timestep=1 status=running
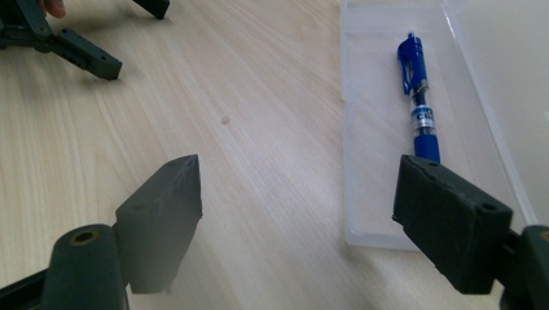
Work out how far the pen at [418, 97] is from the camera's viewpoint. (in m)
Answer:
0.166 m
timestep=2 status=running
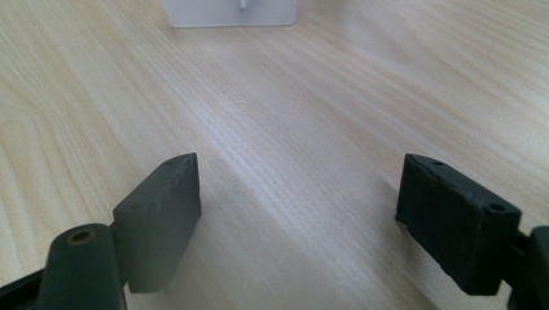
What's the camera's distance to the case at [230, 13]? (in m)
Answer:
0.151 m
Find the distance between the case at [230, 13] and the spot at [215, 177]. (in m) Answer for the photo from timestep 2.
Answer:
0.094 m
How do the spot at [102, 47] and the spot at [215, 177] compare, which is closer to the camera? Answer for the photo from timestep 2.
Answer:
the spot at [215, 177]
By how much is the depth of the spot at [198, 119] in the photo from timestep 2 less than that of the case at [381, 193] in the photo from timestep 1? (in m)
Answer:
0.021 m
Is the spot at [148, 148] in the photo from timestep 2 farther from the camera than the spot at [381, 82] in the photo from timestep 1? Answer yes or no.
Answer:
no
